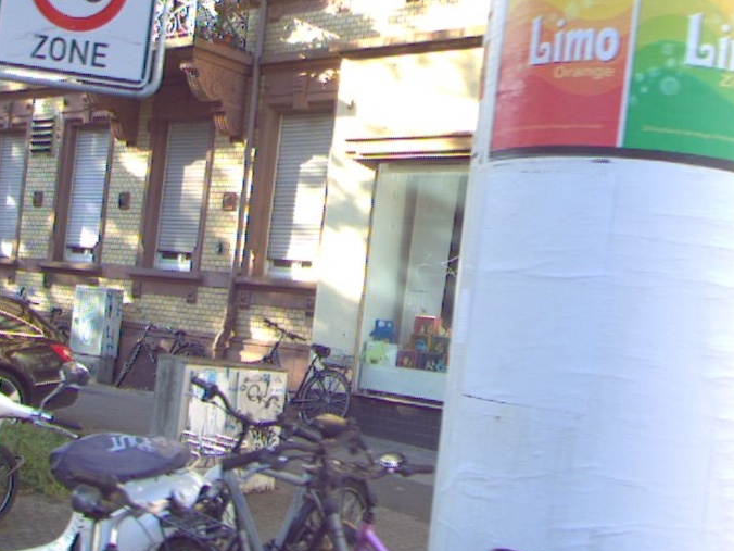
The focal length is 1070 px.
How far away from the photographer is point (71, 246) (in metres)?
17.3

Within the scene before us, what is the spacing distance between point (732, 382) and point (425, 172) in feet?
29.5

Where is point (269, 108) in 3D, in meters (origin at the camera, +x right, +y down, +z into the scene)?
(-1.31, -2.13, 14.47)

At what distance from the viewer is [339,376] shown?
1232 centimetres

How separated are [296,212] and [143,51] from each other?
403 inches

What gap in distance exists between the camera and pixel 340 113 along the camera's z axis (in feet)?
43.6

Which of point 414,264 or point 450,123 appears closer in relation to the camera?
point 450,123

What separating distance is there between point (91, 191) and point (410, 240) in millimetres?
6338

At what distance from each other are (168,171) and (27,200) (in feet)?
10.9

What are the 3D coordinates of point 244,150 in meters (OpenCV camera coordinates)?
(-1.65, -1.61, 14.55)

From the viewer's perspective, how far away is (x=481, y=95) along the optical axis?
14.5 ft

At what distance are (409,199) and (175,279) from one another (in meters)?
3.83

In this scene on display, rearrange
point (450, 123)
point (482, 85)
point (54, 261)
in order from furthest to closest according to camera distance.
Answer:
1. point (54, 261)
2. point (450, 123)
3. point (482, 85)

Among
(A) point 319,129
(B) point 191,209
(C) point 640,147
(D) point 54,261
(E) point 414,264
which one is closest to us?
(C) point 640,147

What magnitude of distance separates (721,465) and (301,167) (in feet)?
35.3

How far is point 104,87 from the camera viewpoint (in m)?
3.93

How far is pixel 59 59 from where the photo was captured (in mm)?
3925

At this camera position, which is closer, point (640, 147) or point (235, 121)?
point (640, 147)

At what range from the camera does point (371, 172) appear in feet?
42.3

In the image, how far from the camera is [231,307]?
14348mm

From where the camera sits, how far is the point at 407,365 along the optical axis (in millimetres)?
12644

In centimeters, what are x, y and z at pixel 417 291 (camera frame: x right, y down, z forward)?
(60, 20, 1298)

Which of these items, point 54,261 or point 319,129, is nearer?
point 319,129
